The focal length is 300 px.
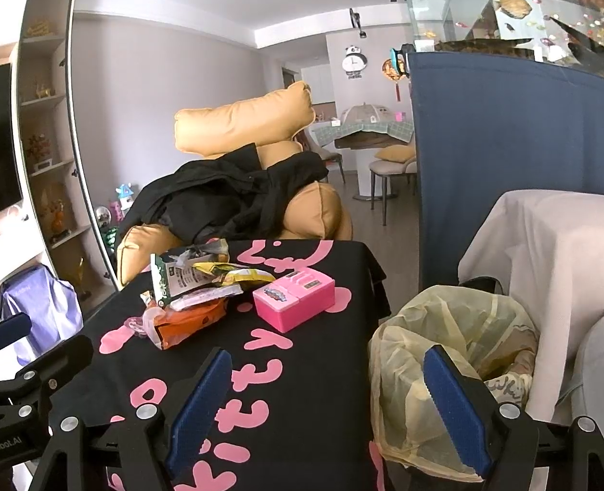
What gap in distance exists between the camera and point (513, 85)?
0.39 metres

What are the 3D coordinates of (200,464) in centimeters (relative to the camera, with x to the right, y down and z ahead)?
(-11.0, 21.7, 23.0)

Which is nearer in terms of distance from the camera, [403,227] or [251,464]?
[251,464]

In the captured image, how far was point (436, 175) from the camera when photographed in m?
0.52

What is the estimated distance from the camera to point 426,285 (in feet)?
2.01

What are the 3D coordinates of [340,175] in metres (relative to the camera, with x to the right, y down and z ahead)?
(0.522, -0.967, 4.005)

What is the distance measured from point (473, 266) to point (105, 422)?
69.6 cm

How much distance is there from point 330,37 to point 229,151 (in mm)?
3832

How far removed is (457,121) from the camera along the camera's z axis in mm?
462

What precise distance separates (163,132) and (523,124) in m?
3.01

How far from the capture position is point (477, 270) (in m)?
0.54

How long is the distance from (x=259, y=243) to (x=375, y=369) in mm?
475

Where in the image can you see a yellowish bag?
(451, 348)

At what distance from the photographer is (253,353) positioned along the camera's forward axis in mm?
388

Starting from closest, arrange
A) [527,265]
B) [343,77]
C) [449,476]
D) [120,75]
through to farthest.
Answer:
[449,476] < [527,265] < [120,75] < [343,77]

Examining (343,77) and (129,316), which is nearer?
(129,316)

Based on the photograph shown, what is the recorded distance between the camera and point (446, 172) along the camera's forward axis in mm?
508

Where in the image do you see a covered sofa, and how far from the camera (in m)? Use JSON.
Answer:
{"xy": [582, 258], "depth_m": 0.239}

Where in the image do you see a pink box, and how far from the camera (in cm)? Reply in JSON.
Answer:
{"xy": [293, 299], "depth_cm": 42.5}

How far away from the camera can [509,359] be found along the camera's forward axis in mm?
278
